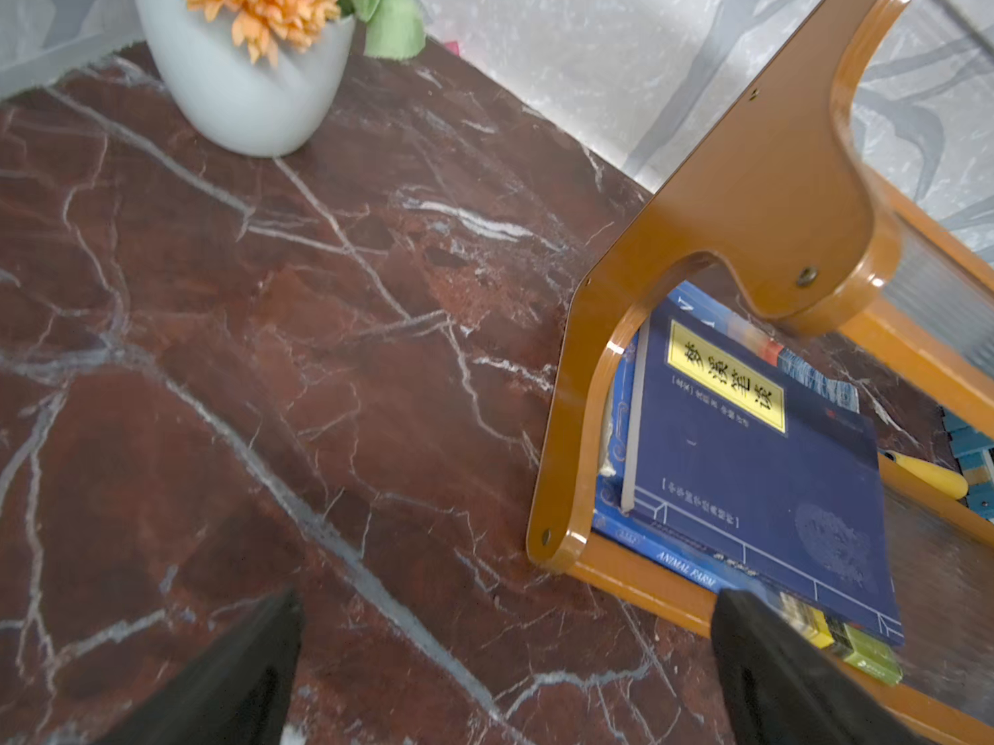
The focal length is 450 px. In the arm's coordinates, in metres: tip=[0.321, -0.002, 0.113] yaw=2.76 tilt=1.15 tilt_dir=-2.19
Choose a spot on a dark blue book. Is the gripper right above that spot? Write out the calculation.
Dark blue book: pixel (753, 476)
Where the gripper would land: (379, 655)
Gap right in the picture ≈ 0.179 m
Gap up in the picture ≈ 0.080 m
Picture right, in the arm's axes = (cos(yaw), sin(yaw)) = (cos(2.76), sin(2.76)) = (-0.928, 0.372)
Picture up, in the arm's axes = (-sin(yaw), cos(yaw)) = (-0.372, -0.928)
Move = gap right · picture right + gap up · picture up = 0.179 · (-0.928, 0.372) + 0.080 · (-0.372, -0.928) = (-0.196, -0.008) m
Target = tip + move = (0.321, -0.002) + (-0.196, -0.008) = (0.125, -0.010) m
Distance to move = √((-0.196)² + (-0.008)²) = 0.196 m
Lined up (within 0.02 m)? 0.196 ≥ 0.02, so no
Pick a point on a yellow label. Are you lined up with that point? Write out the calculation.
Yellow label: pixel (699, 359)
Where the gripper would land: (379, 655)
Gap right in the picture ≈ 0.153 m
Gap up in the picture ≈ 0.141 m
Picture right, in the arm's axes = (cos(yaw), sin(yaw)) = (cos(2.76), sin(2.76)) = (-0.928, 0.372)
Picture up, in the arm's axes = (-sin(yaw), cos(yaw)) = (-0.372, -0.928)
Move = gap right · picture right + gap up · picture up = 0.153 · (-0.928, 0.372) + 0.141 · (-0.372, -0.928) = (-0.194, -0.074) m
Target = tip + move = (0.321, -0.002) + (-0.194, -0.074) = (0.127, -0.076) m
Distance to move = √((-0.194)² + (-0.074)²) = 0.208 m
Lined up (within 0.02 m)? 0.208 ≥ 0.02, so no
